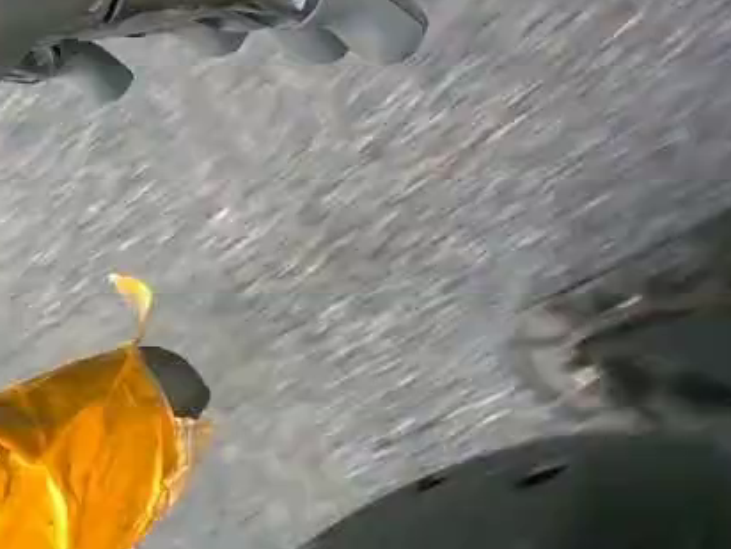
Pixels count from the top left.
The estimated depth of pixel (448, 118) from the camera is 609 mm.
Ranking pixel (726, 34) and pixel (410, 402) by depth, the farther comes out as pixel (410, 402).
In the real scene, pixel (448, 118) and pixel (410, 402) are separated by 242 mm, point to point.
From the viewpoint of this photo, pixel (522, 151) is 596 mm away.
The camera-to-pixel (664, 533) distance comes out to 99 mm.
